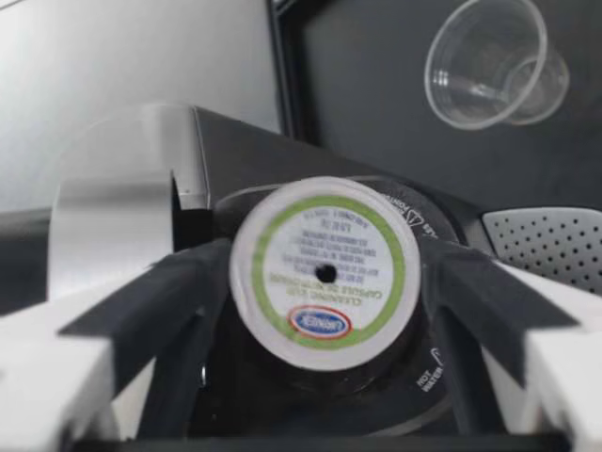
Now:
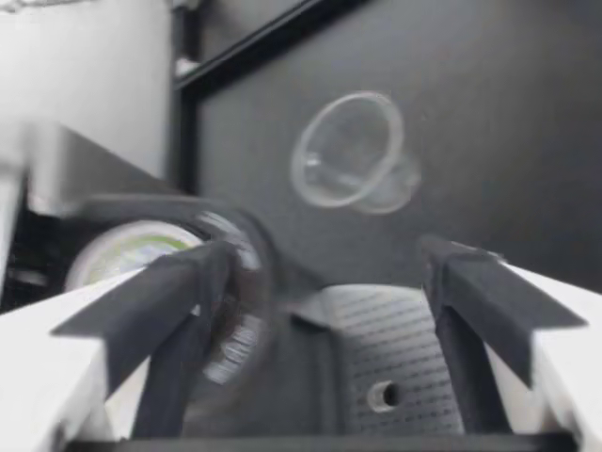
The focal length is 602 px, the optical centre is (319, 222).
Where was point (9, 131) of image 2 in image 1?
[128, 99]
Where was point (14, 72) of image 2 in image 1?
[119, 37]
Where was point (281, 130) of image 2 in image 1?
[397, 46]
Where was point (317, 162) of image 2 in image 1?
[448, 81]
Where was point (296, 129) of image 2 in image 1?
[414, 42]
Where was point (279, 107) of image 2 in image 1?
[391, 20]
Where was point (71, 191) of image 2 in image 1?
[215, 178]
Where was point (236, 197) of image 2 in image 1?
[359, 126]
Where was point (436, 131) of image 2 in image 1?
[584, 20]
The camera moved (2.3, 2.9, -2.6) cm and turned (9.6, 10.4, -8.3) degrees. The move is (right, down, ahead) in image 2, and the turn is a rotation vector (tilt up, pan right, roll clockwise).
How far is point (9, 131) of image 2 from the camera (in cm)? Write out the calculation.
In image 1: (128, 99)
Lens distortion: small
Without the rotation = (128, 99) rotated by (-9.6, -10.4, 8.3) degrees = (20, 161)
Parallax in y = 161 - 131 = 30 px
Pixels from centre = 161 - 222 = -61 px
Depth = (focal length * move down - pixels from centre * move ahead) / parallax = (602 * 2.9 - (-61) * (-2.6)) / 30 = (1745.8 - 158.6) / 30 = 1587.2 / 30 = 52.9 cm
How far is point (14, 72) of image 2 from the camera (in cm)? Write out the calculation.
In image 1: (119, 37)
Lens distortion: small
Without the rotation = (119, 37) rotated by (-9.6, -10.4, 8.3) degrees = (24, 98)
Parallax in y = 98 - 72 = 26 px
Pixels from centre = 98 - 222 = -124 px
Depth = (focal length * move down - pixels from centre * move ahead) / parallax = (602 * 2.9 - (-124) * (-2.6)) / 26 = (1745.8 - 322.4) / 26 = 1423.4 / 26 = 54.7 cm
